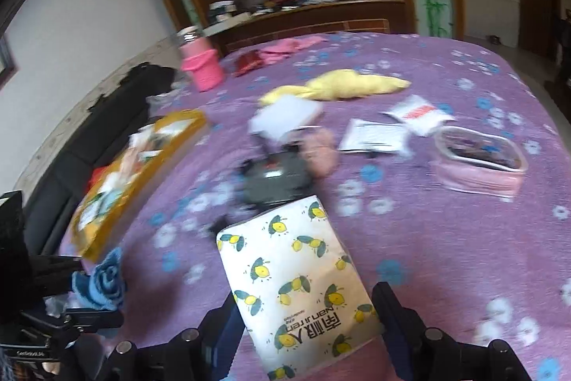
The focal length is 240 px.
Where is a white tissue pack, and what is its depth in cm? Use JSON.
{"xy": [304, 304], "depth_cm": 9.5}
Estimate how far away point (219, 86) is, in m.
0.507
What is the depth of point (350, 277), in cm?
10.2
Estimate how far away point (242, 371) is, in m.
0.143
